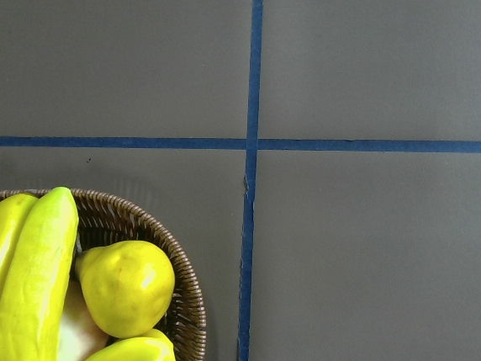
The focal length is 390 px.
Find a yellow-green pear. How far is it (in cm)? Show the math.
Location: (127, 287)
Endpoints: (118, 243), (140, 334)
Size in the image = sqrt((140 - 118)**2 + (334 - 243)**2) = 94 px
True size ~ 7.3 cm
Depth = focal length * true size / size in the image = 390 * 7.3 / 94 = 30.3 cm
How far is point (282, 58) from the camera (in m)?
0.36
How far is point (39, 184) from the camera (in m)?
0.38
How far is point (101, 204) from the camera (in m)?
0.33
